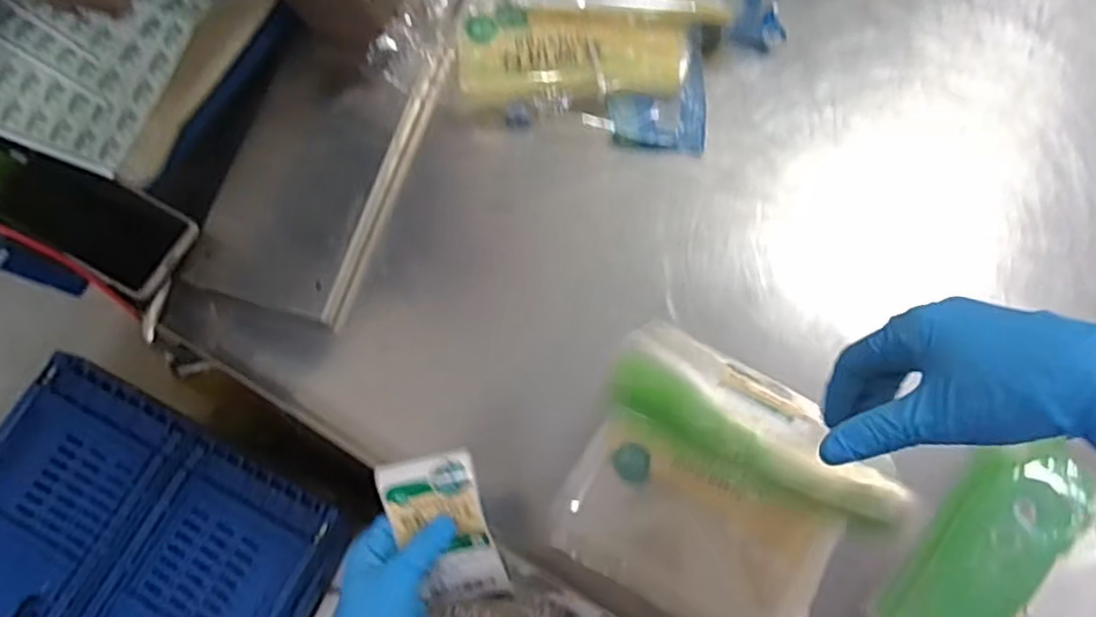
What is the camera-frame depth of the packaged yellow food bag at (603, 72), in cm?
67.7
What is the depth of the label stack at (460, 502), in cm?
49.3
